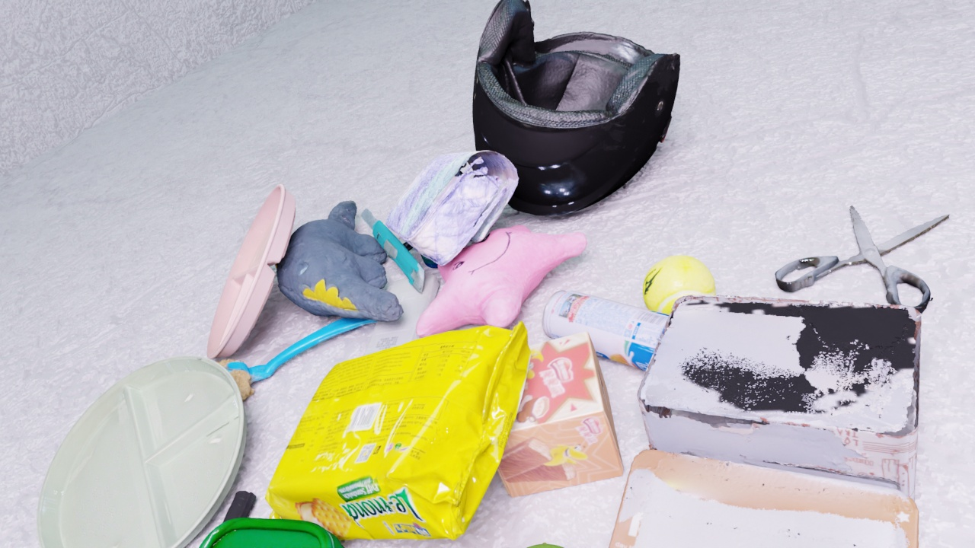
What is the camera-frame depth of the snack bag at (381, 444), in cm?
55.2
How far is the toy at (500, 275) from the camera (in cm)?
75.8
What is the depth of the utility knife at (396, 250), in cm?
86.4
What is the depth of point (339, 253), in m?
0.83
